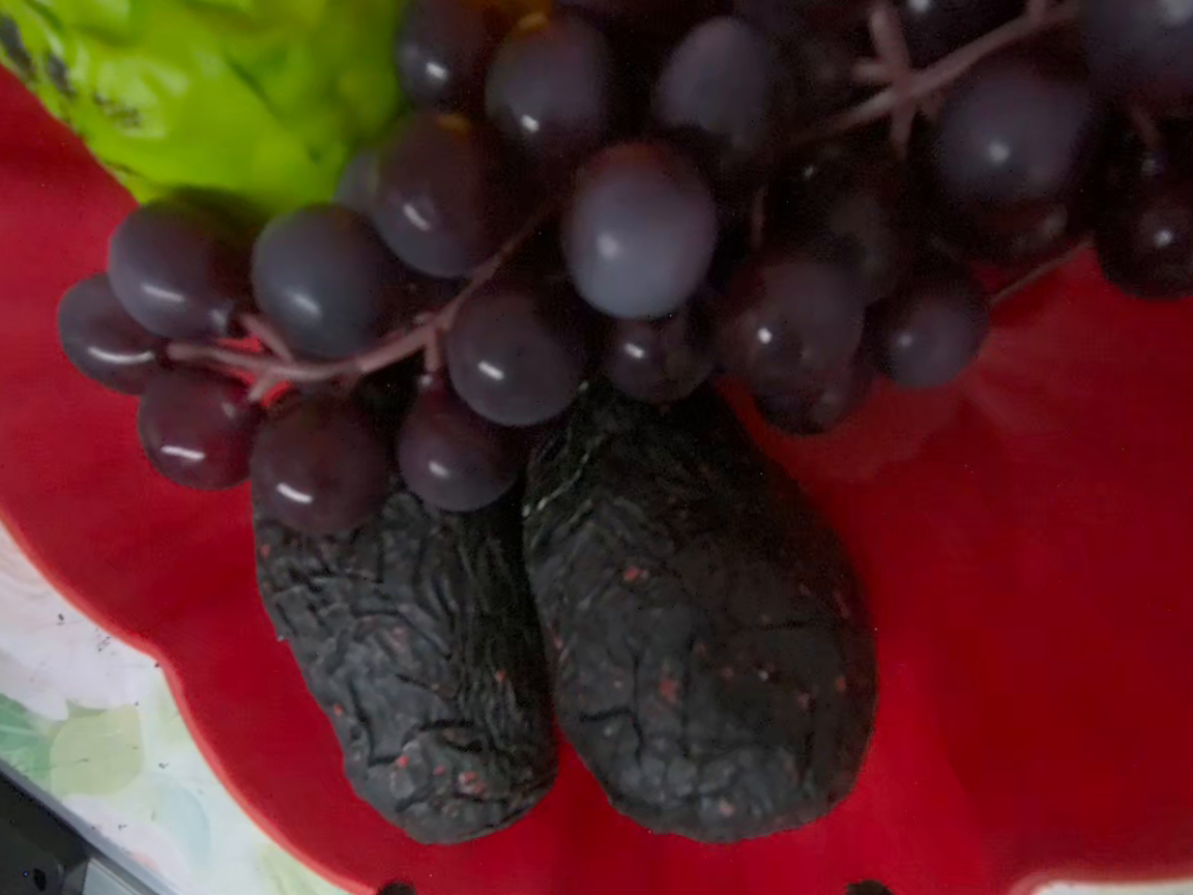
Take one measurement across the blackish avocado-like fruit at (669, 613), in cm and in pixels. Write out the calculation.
Real span ≈ 4.9 cm
Opposite edges: (546, 639), (853, 576)
Apparent span = sqrt((853 - 546)^2 + (639 - 576)^2) = 313 px
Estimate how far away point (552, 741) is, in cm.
13.0
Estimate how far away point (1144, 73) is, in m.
0.067
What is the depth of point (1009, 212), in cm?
8.1
